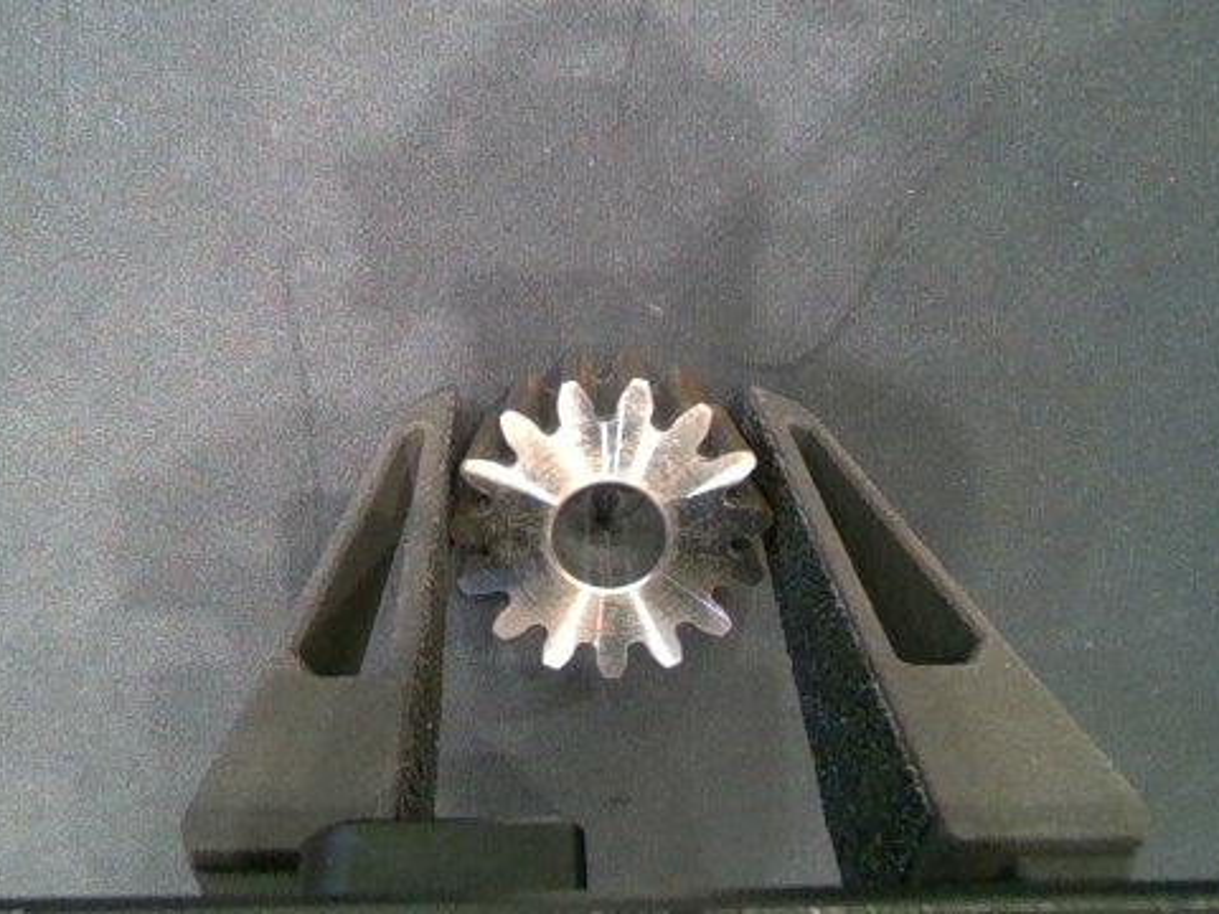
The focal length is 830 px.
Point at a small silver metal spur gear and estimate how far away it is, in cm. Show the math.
Pixel: (610, 516)
Edge pixels: (593, 646), (634, 357)
Size in pixels = √((634 − 593)² + (646 − 357)²) = 292 px
Physical size ≈ 4.1 cm
Distance = focal length × physical size / size in pixels = 830 × 4.1 / 292 = 11.7 cm
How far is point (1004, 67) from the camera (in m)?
0.107
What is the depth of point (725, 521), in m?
0.108
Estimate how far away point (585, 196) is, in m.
0.116
